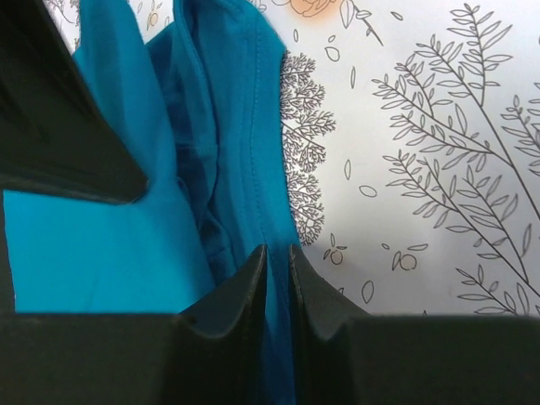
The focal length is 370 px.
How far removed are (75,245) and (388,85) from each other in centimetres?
18.0

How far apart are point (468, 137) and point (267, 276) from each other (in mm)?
91

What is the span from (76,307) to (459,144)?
207 millimetres

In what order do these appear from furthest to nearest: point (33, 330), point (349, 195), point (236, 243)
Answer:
point (236, 243) > point (349, 195) > point (33, 330)

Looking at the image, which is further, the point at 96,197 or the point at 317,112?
the point at 317,112

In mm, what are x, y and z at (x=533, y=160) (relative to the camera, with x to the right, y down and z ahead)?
(81, -13, 109)

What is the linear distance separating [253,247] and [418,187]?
7.2cm

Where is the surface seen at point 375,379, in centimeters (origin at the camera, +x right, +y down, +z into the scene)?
(0.9, 1.5, 3.1)

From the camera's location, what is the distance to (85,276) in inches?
7.85

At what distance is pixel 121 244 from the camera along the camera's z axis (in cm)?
17.4

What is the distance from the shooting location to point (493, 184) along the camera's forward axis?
11.5cm

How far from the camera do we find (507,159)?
113 mm

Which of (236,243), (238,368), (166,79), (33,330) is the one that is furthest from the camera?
(166,79)

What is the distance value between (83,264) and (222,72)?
0.416 ft

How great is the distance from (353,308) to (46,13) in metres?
0.122

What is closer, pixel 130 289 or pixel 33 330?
pixel 33 330

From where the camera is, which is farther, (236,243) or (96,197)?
(236,243)

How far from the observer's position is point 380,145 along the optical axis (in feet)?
0.451

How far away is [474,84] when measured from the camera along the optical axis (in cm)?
11.9

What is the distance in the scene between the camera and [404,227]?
13.1cm

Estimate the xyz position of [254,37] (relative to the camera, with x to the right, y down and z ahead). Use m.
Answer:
(-0.007, -0.074, 0.164)

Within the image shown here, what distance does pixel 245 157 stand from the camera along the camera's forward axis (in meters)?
0.163

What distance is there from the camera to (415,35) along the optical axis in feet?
0.429
